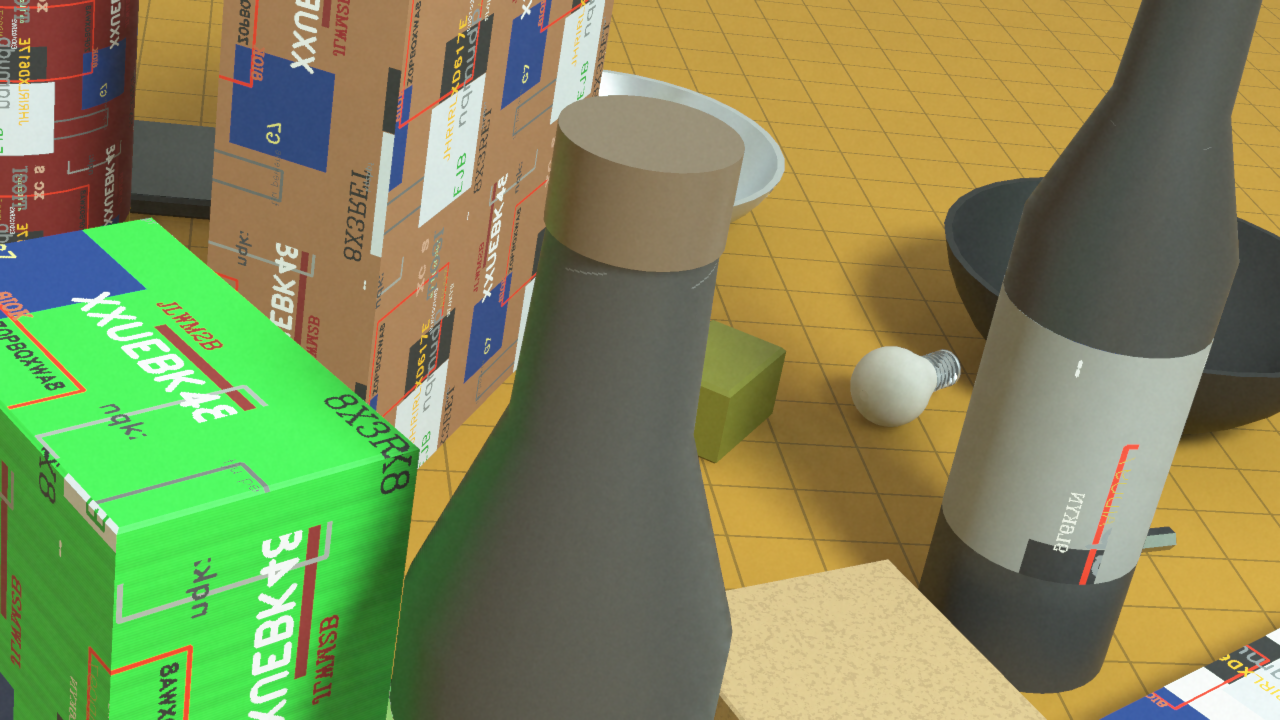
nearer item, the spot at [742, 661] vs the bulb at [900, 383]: the spot at [742, 661]
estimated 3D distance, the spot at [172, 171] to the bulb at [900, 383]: 30 cm
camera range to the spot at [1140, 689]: 61 cm
